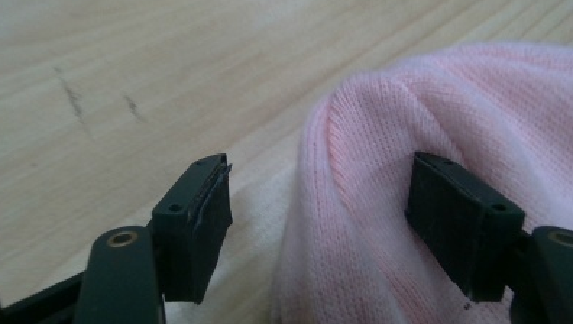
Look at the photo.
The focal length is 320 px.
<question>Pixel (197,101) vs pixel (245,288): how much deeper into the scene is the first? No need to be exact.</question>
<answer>1 inch.</answer>
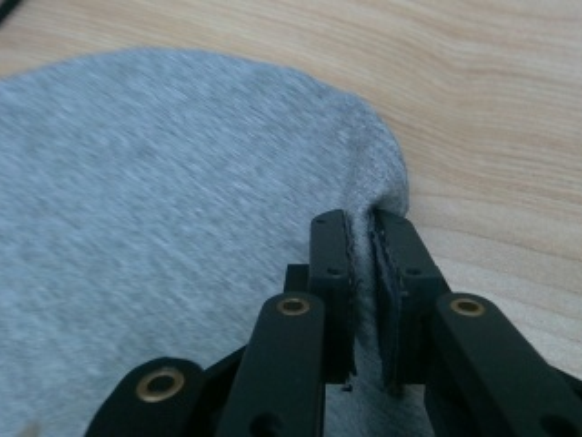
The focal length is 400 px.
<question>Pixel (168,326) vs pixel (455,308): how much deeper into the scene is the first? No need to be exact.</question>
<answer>2 inches.</answer>
